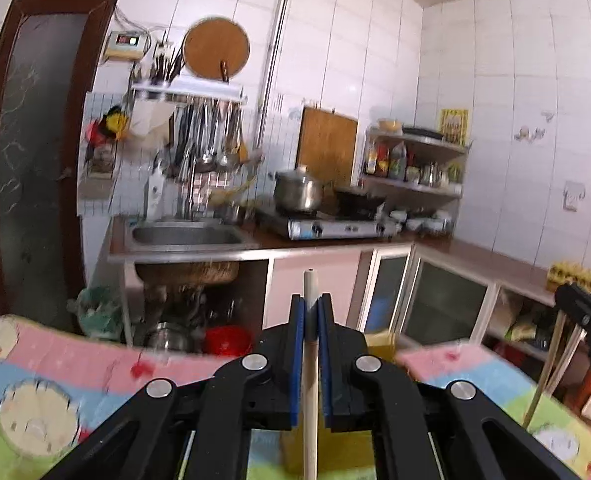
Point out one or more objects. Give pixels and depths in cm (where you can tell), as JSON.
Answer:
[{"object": "pale wooden chopstick", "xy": [309, 419], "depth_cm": 10.2}, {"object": "yellow perforated utensil holder", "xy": [335, 451], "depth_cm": 28.0}, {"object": "striped cartoon cloth", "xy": [38, 389]}]

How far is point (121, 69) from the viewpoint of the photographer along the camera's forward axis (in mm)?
1131

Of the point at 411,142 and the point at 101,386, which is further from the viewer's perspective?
the point at 411,142

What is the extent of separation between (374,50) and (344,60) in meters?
0.328

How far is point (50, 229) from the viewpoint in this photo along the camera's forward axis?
116.6 cm

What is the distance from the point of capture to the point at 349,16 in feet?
5.509

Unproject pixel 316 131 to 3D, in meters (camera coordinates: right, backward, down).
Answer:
(0.125, -1.790, -0.661)

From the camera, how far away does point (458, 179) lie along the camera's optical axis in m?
1.919

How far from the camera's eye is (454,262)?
144.3cm

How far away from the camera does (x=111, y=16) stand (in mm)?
991

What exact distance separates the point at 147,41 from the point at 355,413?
163.1cm

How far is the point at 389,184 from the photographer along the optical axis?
203.5 cm

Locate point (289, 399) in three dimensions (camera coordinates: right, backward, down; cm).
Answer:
(-0.2, -6.8, 3.9)

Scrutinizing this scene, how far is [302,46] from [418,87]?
3.798 feet

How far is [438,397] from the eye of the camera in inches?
2.62

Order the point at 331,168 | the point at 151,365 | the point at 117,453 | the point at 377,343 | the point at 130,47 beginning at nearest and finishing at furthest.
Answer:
the point at 117,453 → the point at 377,343 → the point at 151,365 → the point at 130,47 → the point at 331,168

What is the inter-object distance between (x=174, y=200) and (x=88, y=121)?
2.018 feet

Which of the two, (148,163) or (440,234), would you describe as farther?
(440,234)
